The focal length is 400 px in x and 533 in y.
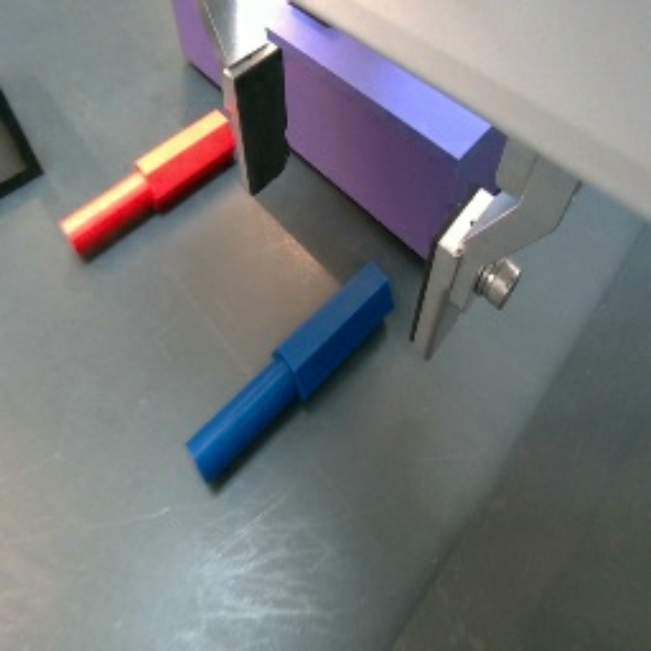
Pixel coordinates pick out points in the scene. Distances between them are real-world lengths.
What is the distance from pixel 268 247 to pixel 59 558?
0.137 metres

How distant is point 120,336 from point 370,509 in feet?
0.426

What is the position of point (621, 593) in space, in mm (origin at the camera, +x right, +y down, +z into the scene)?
(77, 51, 100)

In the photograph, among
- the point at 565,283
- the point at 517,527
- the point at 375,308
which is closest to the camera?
the point at 517,527

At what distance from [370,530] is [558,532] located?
0.204 feet

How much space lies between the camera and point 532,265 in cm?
20.8

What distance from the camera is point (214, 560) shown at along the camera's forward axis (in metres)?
0.145

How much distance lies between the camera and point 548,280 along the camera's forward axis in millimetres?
203

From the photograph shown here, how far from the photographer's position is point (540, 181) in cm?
8.9

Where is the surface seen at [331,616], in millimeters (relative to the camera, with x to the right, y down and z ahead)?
(5, 76, 137)

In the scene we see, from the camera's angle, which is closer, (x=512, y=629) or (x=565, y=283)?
(x=512, y=629)

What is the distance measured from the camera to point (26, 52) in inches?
12.17

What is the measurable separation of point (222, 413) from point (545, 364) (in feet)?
0.474

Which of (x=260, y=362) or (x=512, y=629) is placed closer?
(x=512, y=629)

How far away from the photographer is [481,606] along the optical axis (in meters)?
0.118

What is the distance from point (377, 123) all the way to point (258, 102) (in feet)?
0.208

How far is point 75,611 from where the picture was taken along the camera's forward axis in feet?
0.451

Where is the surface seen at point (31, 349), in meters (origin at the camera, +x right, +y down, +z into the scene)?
(-0.136, 0.009, 0.186)

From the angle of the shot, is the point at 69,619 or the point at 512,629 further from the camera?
the point at 69,619

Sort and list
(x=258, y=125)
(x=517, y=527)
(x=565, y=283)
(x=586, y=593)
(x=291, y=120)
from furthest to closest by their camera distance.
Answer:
(x=291, y=120)
(x=565, y=283)
(x=258, y=125)
(x=517, y=527)
(x=586, y=593)

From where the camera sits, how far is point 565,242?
0.215 m

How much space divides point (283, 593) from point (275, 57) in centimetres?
14.6

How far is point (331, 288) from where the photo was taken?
0.661 feet
